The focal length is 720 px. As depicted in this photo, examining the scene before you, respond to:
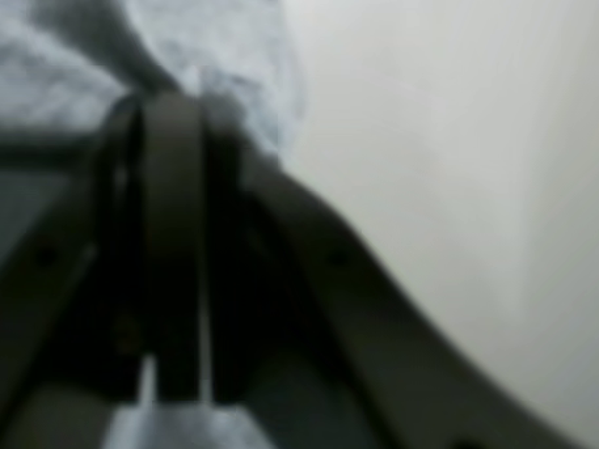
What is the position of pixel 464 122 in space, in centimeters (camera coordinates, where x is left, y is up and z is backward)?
(-6.2, 4.0, -29.0)

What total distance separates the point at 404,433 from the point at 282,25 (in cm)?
18.6

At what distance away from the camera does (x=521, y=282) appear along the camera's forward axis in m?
0.32

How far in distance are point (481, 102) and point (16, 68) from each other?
195mm

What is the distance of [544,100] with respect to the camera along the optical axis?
323 millimetres

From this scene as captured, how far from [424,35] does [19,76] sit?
164 mm

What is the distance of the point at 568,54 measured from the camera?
13.18 inches

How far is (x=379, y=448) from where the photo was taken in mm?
63

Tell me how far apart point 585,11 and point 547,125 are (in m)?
0.06

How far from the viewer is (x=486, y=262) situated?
30.0 cm

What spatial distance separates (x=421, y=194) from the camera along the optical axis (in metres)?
0.27

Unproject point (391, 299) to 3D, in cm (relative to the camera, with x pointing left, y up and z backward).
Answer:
(-0.9, -0.8, -7.9)

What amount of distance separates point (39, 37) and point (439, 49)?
0.537ft

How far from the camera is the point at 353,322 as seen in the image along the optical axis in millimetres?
75

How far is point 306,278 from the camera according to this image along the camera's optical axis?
0.265 ft

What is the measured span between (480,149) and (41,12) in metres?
0.19

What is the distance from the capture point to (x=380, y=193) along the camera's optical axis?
0.26 meters

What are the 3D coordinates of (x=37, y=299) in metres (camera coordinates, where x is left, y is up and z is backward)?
(0.028, -0.008, -0.074)
